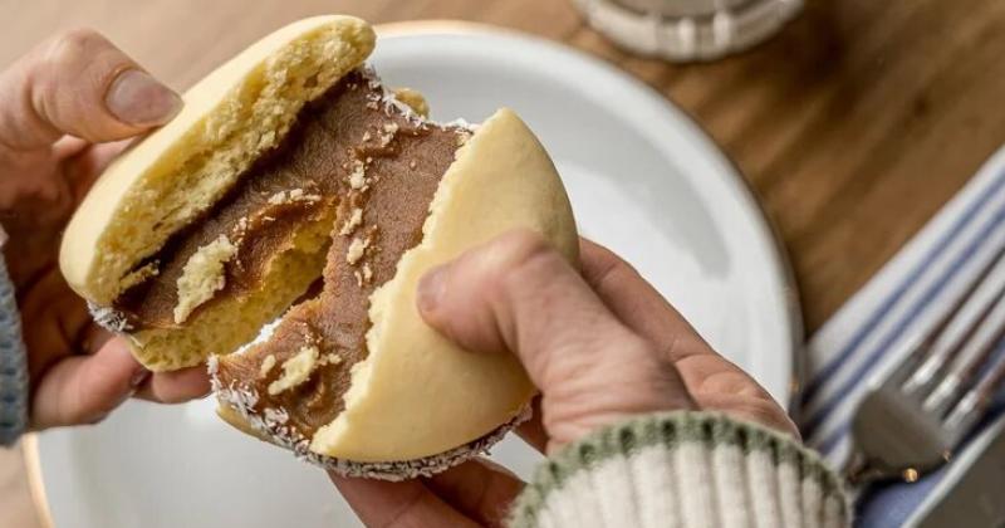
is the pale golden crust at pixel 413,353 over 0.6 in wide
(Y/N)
Y
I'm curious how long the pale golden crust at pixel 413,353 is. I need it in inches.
2.8 in
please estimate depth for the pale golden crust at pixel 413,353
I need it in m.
0.312 m
